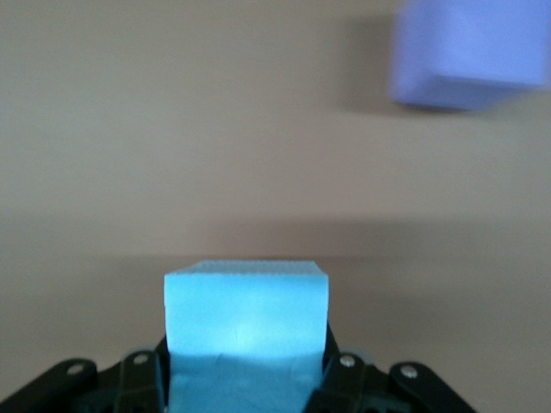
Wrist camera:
Of point x=225, y=103 and point x=287, y=374, which is a longer way from the camera? Answer: point x=225, y=103
Please report the distance between the lens and the blue block @ x=247, y=317. Use centimetres. No need to be exact. Answer: 12cm
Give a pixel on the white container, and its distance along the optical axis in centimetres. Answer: not found
how far away is the purple block from the camera in this shot
Use centimetres. No need to be exact. Answer: 17cm
